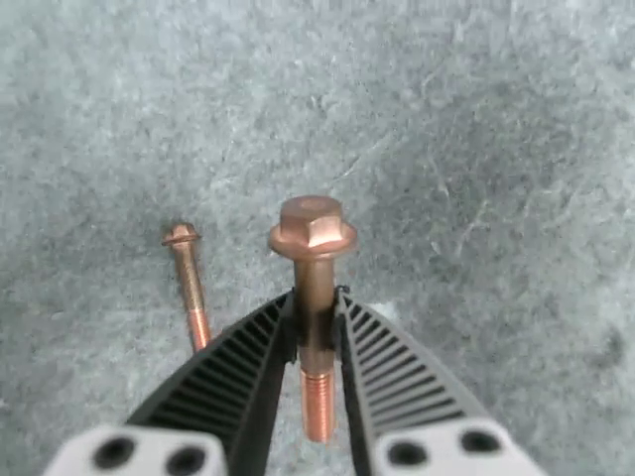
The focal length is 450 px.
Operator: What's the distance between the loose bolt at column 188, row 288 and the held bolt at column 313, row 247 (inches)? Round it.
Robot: They're about 6 inches apart.
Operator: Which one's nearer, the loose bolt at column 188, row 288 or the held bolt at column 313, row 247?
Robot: The held bolt is nearer the lens.
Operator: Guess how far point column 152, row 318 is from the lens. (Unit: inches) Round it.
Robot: Its depth is about 10 inches.
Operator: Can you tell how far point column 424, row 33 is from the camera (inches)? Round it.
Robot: Looks like 10 inches.
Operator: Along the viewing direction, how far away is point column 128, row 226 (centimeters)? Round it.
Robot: 25 centimeters or so.
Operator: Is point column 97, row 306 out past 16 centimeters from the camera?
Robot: yes
